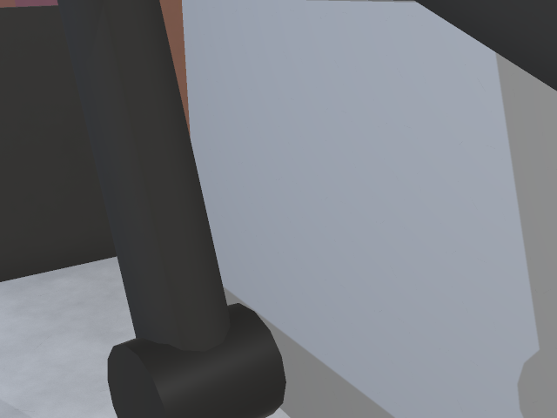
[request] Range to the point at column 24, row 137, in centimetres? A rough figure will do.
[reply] approx. 76 centimetres
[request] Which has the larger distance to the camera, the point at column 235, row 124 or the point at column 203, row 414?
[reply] the point at column 235, row 124
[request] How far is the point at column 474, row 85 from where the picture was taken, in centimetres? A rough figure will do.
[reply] approx. 46 centimetres
